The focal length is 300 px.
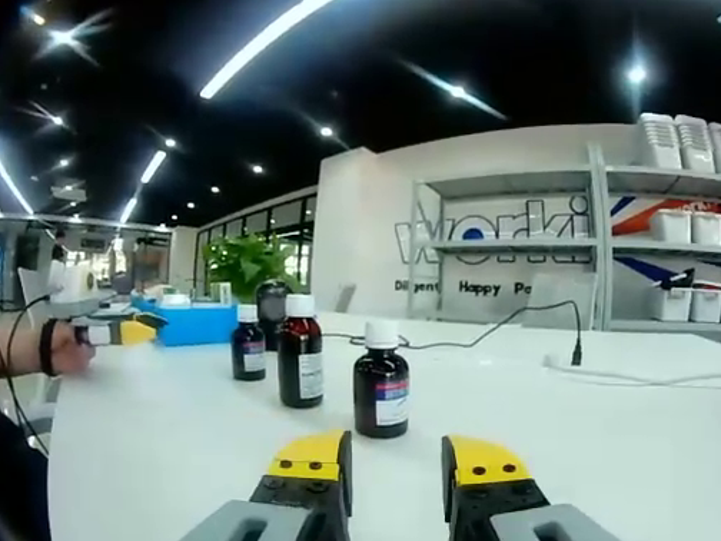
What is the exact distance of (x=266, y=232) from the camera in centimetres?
546.4

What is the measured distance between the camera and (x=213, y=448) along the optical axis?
184mm

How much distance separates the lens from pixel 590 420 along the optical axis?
0.203 metres

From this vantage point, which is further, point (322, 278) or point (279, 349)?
point (322, 278)

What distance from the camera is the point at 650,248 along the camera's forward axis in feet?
4.280

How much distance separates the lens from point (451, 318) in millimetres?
2638

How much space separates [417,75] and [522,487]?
291.9 centimetres

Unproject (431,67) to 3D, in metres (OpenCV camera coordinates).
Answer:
(0.535, -1.779, 2.160)

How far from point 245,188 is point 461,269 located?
166.23 inches

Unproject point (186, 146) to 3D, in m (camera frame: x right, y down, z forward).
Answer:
(-2.553, -1.778, 3.579)

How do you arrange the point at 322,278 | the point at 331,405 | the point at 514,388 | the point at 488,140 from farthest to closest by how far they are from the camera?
the point at 322,278 → the point at 488,140 → the point at 514,388 → the point at 331,405

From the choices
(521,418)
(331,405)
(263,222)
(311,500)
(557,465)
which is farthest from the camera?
(263,222)

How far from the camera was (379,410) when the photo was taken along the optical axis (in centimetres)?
22.0

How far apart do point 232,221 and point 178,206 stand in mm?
1381

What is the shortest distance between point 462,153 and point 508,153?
19.58 inches

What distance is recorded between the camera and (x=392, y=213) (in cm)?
335.1

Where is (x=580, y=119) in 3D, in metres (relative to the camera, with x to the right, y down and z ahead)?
(2.090, -1.579, 2.150)

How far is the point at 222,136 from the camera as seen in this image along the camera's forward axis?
11.352ft

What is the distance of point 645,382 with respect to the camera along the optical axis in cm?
25.3

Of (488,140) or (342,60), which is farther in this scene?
(488,140)

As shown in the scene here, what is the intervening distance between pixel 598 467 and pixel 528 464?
0.055 metres

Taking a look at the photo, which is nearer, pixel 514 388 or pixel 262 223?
pixel 514 388

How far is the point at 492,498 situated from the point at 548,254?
2736 mm
